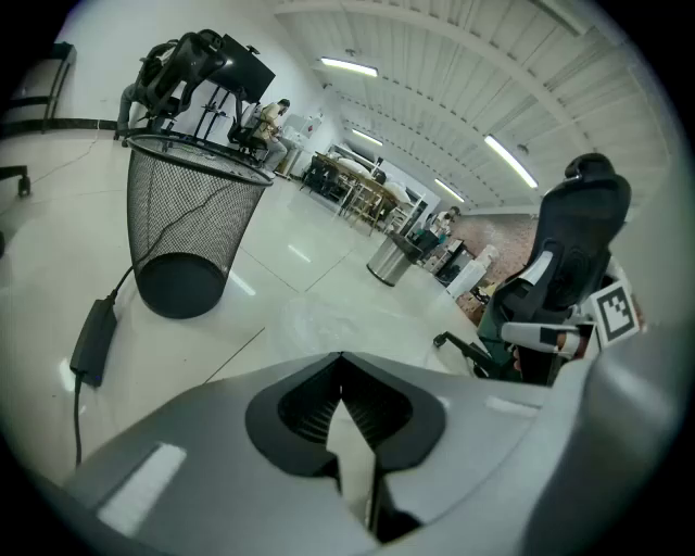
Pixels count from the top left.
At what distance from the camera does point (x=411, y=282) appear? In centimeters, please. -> 152
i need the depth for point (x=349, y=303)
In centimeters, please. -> 59
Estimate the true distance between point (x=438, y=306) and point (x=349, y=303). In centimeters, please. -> 121
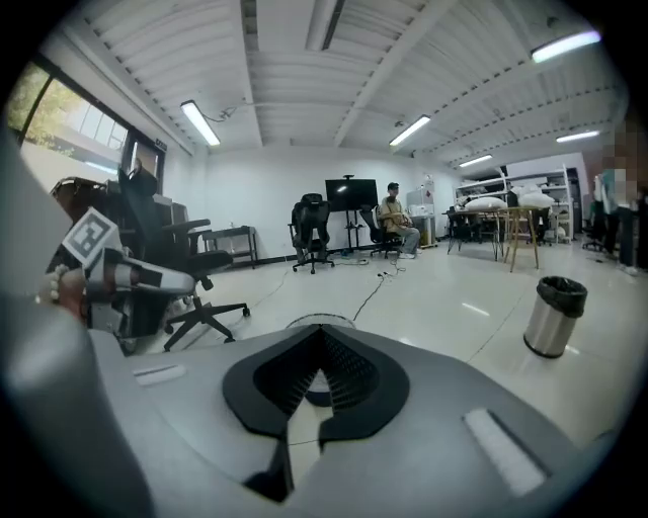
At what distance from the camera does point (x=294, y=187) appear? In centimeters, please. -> 328
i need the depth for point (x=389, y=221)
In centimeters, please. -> 251
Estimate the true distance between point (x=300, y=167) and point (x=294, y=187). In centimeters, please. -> 53
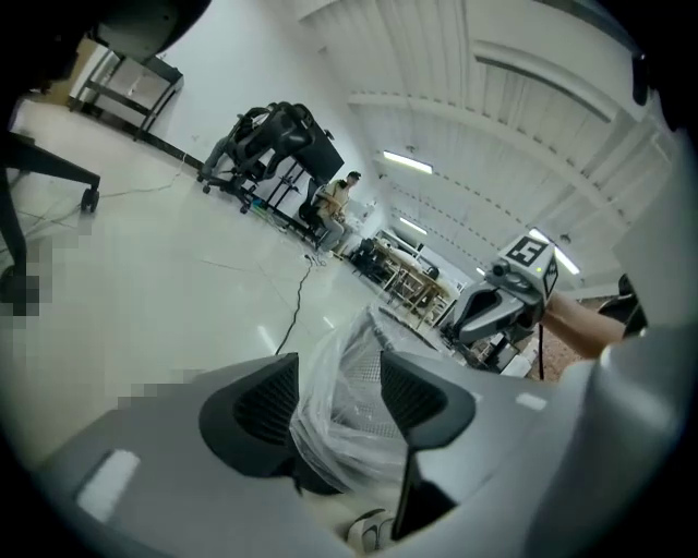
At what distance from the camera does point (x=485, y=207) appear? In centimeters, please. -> 270
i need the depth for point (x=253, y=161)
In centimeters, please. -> 113
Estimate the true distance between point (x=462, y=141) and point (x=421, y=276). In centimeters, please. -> 234
